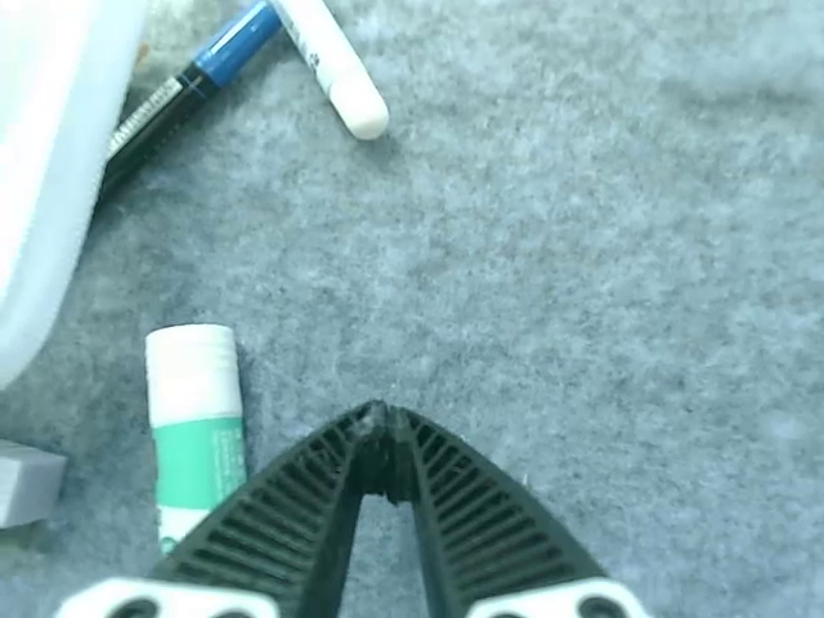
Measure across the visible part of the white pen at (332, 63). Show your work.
Actual size ≈ 1.1 cm
Edges: (315, 74), (354, 50)
Apparent size = √((354 − 315)² + (74 − 50)²) = 46 px
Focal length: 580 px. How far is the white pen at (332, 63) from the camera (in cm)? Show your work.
Distance from the camera = focal length × actual size / apparent size = 580 × 1.1 / 46 = 13.9 cm
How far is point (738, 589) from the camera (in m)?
0.126
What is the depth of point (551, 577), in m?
0.082
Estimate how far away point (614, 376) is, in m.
0.136
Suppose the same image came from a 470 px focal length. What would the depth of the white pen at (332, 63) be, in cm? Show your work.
Distance from the camera = focal length × actual size / apparent size = 470 × 1.1 / 46 = 11.2 cm
